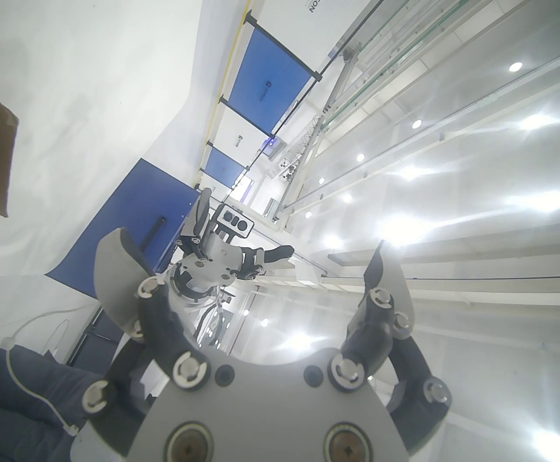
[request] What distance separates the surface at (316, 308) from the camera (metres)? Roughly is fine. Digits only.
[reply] 6.29
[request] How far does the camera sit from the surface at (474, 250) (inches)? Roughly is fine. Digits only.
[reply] 139
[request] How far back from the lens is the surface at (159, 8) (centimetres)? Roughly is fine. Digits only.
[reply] 29
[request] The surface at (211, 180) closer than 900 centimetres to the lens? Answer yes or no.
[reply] Yes
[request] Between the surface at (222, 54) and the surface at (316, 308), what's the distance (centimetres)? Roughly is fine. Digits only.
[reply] 622
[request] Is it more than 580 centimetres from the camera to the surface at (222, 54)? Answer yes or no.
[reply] No
